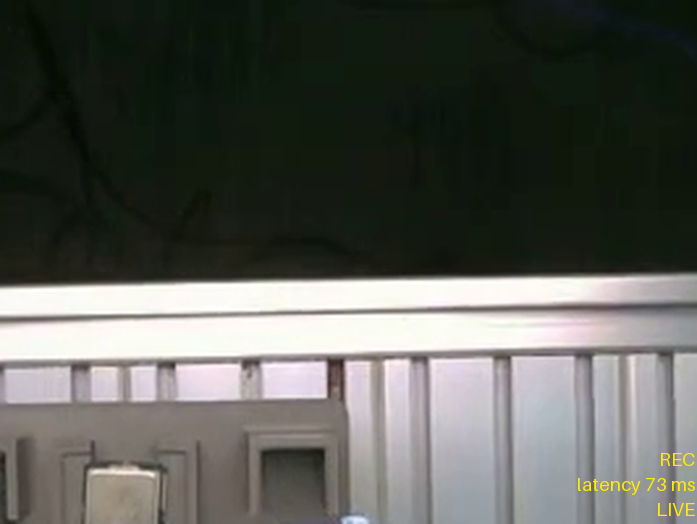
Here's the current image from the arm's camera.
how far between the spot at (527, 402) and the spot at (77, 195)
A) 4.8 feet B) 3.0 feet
B
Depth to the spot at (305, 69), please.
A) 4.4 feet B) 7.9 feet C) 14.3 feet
A
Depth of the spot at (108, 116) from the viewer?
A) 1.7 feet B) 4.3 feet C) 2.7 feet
B
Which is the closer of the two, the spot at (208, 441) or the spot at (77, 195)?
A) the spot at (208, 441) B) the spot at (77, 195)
A
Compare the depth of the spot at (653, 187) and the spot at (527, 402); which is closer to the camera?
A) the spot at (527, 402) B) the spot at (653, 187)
A
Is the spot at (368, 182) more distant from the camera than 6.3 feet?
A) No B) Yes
A
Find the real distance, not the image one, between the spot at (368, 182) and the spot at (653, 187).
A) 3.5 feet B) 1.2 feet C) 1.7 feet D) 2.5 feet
B
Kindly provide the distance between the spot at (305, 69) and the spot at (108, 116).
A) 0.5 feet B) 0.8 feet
B
